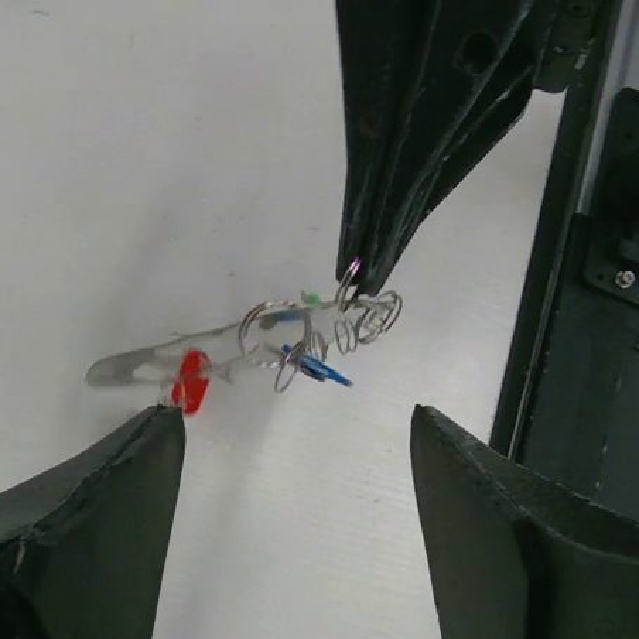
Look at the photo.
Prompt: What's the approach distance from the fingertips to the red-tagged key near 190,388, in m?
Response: 0.159 metres.

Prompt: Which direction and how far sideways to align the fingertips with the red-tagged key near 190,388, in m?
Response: Close to 0.074 metres to the left.

